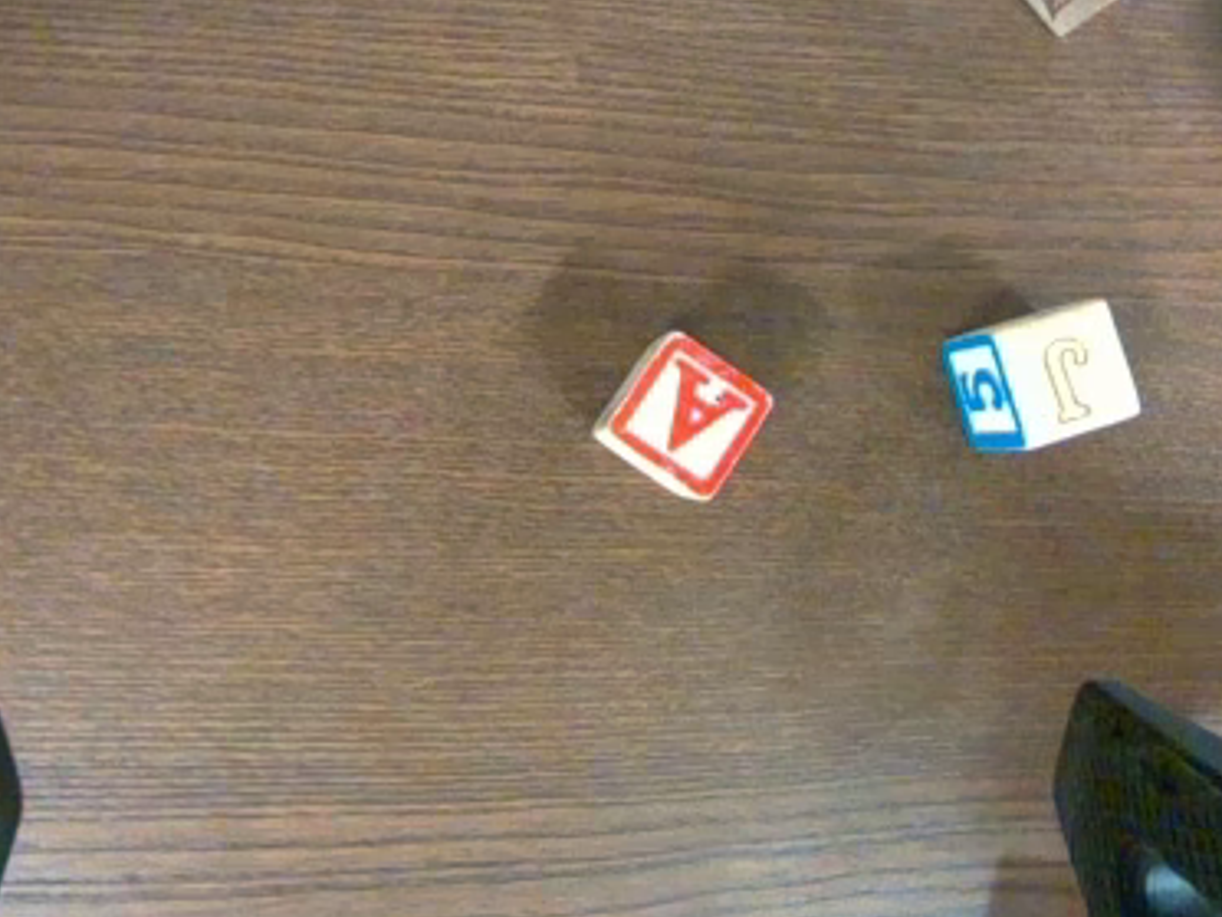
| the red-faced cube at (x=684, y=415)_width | 3.2 centimetres. |
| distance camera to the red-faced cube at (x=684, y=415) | 25.0 centimetres. |
